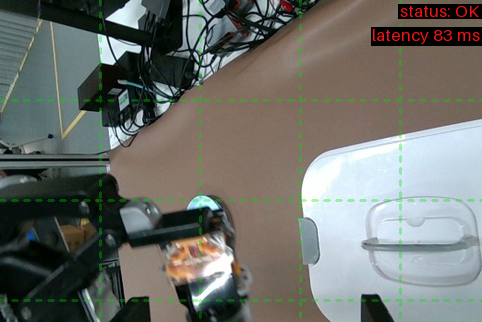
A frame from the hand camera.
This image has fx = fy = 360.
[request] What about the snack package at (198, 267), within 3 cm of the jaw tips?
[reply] No
